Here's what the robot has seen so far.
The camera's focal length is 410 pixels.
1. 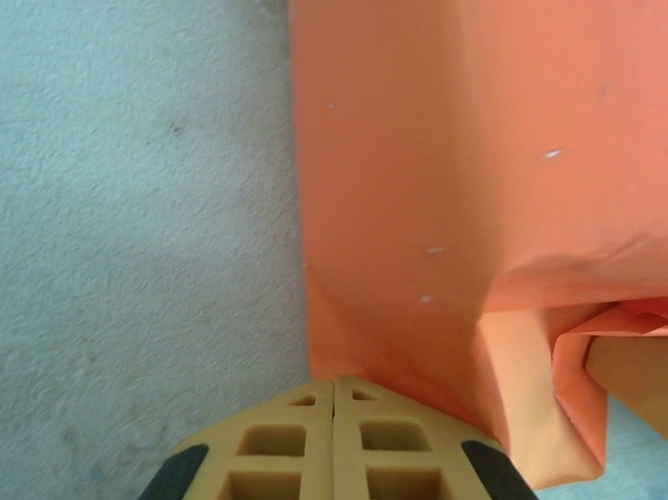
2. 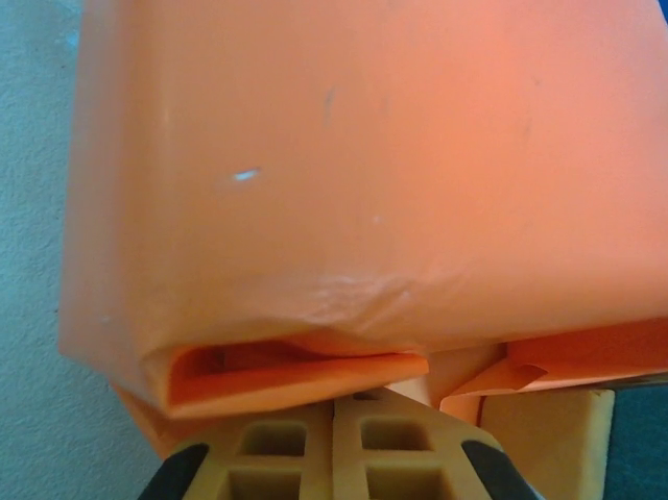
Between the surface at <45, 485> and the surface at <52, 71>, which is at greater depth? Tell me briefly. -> The surface at <52, 71> is farther.
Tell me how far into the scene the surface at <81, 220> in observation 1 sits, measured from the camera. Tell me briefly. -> 9.1 centimetres.
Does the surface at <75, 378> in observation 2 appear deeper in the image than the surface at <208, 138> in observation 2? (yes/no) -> yes
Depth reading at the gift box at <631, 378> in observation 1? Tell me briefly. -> The depth is 12.0 centimetres.
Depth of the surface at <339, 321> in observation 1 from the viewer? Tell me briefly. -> Depth: 9.3 centimetres.
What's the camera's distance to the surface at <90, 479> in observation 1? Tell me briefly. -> It's about 8.6 centimetres away.
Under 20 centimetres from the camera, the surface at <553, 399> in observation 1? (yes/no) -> yes
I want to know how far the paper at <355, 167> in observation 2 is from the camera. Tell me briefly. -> Depth: 5.6 centimetres.
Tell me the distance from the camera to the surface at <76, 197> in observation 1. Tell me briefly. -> Looks like 9.2 centimetres.
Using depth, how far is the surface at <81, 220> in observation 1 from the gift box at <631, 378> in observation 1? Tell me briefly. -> About 15.6 centimetres apart.
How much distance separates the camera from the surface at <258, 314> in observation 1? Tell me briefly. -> 10.4 centimetres, roughly.
